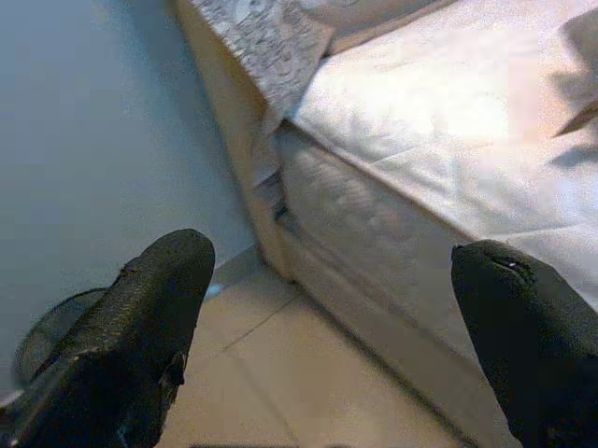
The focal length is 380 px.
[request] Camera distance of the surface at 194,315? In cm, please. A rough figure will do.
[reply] 9 centimetres
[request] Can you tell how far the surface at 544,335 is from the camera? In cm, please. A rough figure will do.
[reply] 7 centimetres
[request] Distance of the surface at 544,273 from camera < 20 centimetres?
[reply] yes
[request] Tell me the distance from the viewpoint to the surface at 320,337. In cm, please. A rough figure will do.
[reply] 85 centimetres
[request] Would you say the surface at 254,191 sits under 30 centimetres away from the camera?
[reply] no
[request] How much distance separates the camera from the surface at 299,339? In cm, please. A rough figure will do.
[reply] 85 centimetres
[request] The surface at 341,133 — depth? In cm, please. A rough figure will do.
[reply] 56 centimetres
